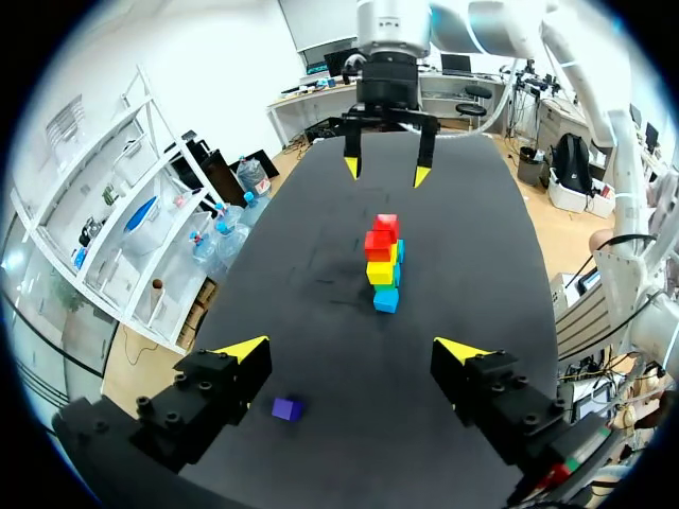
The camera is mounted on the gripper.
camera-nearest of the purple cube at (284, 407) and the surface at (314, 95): the purple cube at (284, 407)
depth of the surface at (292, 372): 313 mm
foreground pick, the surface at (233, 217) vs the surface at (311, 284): the surface at (311, 284)
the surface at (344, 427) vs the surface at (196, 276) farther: the surface at (196, 276)
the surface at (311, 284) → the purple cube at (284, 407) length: 224 mm
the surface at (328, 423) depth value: 255 mm
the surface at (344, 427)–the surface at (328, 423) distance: 24 mm
